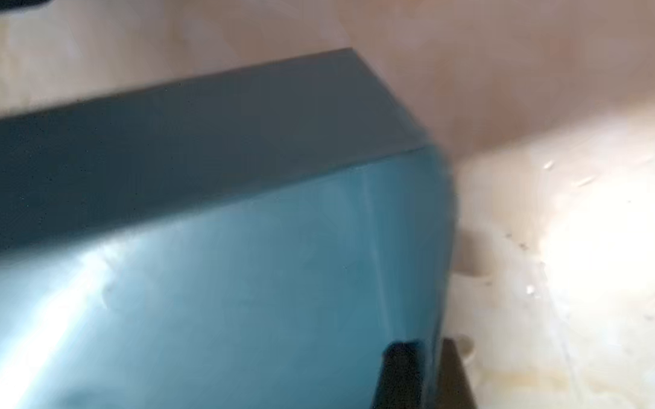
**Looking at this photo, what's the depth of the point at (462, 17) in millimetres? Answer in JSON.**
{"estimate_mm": 101}

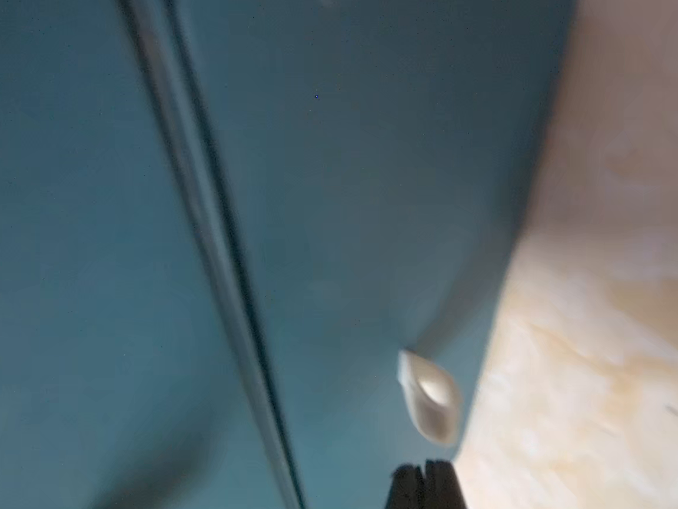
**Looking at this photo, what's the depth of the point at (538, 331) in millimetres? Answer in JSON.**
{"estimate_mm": 108}

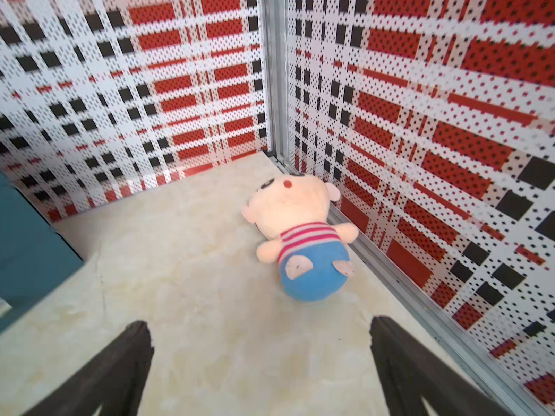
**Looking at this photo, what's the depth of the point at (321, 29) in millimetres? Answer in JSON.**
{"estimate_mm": 355}

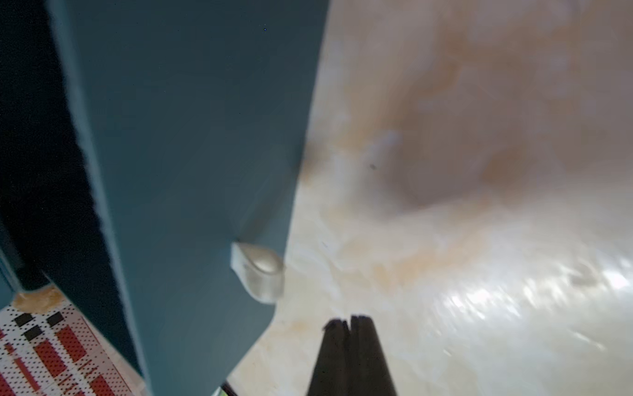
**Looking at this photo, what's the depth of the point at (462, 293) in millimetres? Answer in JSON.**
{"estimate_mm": 108}

